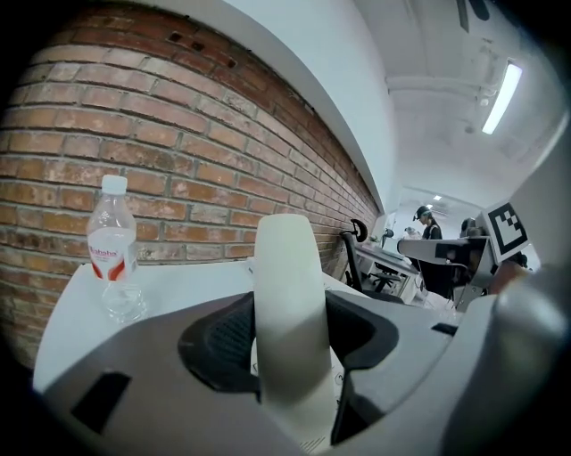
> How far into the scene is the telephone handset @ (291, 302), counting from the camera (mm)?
78mm
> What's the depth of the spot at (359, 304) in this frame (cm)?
6.4cm
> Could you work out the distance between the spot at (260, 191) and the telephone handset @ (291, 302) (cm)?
43.6cm
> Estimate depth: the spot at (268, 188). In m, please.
0.486m
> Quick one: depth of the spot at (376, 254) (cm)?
145.6cm
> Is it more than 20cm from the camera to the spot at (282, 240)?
no
